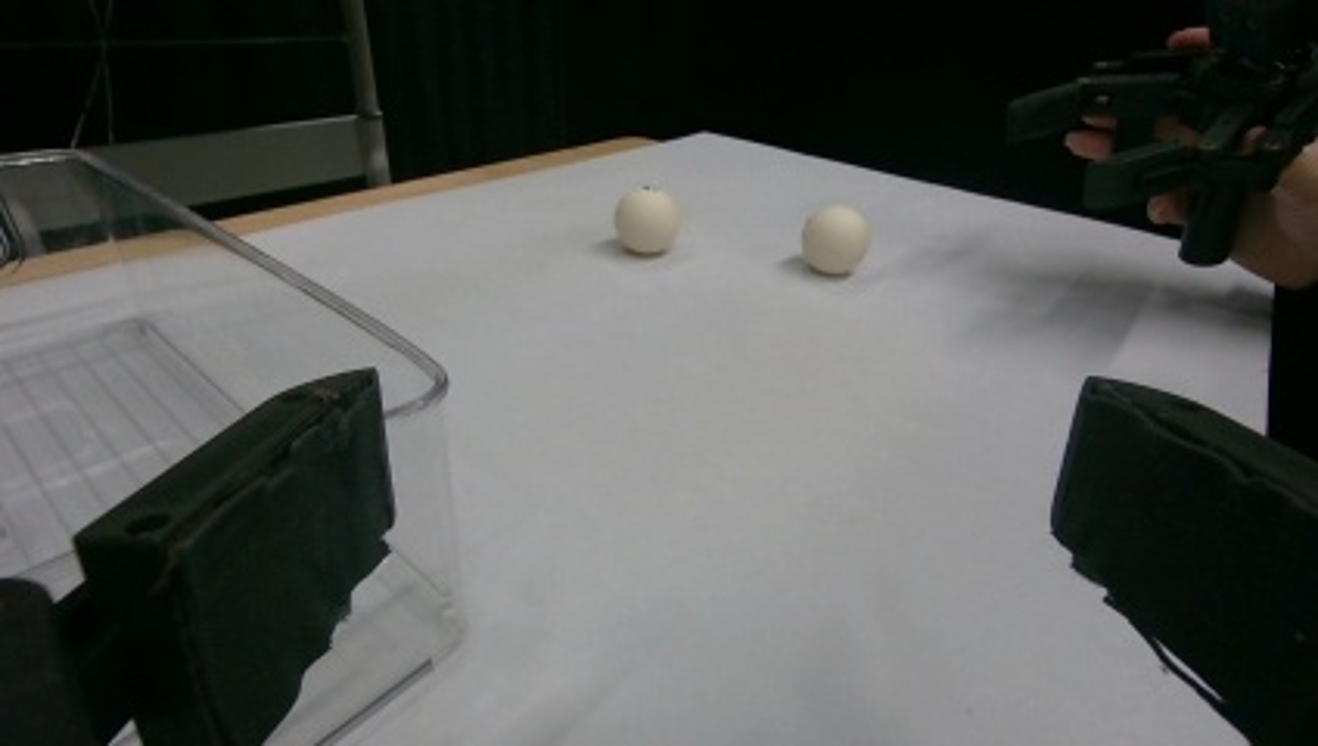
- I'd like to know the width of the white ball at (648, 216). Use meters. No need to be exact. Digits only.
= 0.04
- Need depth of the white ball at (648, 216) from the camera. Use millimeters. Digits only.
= 401
